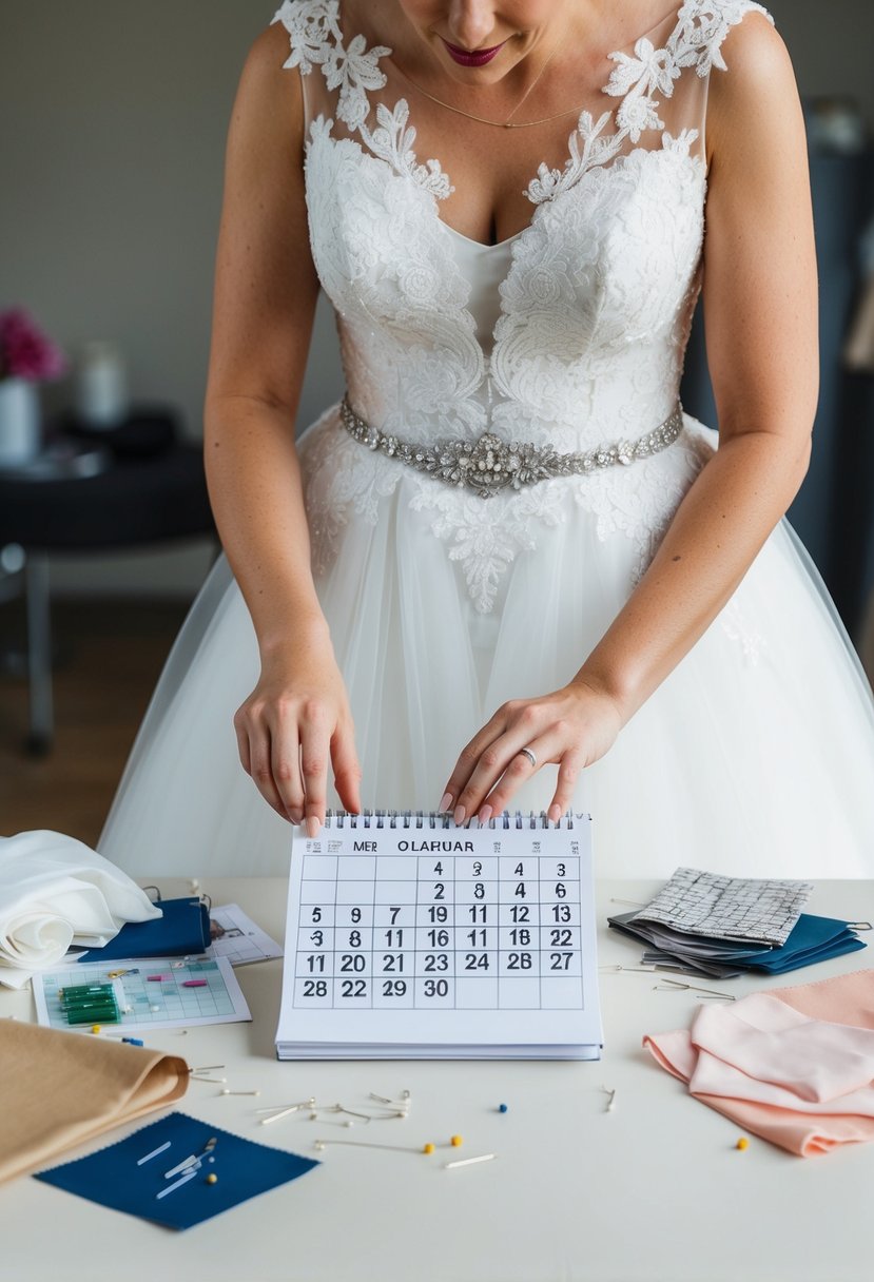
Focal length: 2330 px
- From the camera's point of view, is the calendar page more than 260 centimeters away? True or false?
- False.
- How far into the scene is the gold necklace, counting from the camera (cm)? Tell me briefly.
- 168 centimeters or so.
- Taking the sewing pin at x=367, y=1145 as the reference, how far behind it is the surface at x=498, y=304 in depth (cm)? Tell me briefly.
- 49 centimeters farther.
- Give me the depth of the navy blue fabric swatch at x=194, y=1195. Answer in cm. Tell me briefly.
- 117 centimeters from the camera.
